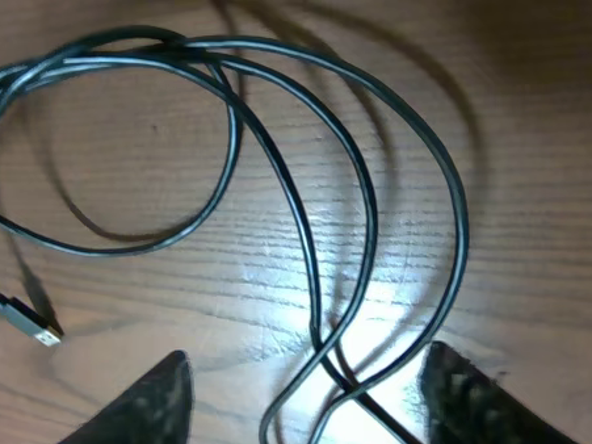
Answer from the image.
Input: Please estimate how far the plug near <26, 322> lies ahead of the gripper tips along its pointing axis.
Output: ~137mm
Input: What direction, left or right, puts the gripper in line with the plug near <26, 322>?
Output: left
